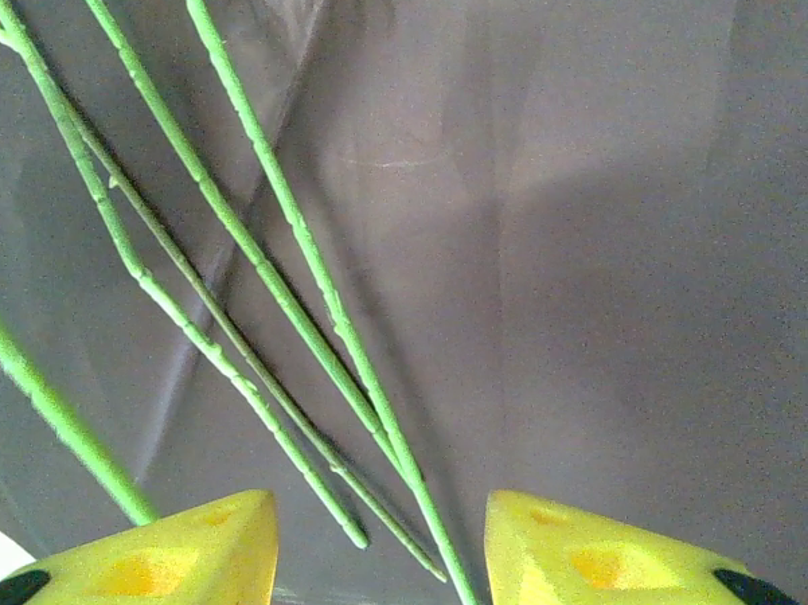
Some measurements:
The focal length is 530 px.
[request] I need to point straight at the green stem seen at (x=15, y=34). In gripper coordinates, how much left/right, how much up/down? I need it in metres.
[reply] Left 0.140 metres / up 0.083 metres.
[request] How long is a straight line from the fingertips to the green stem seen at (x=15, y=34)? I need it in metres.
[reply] About 0.228 metres.
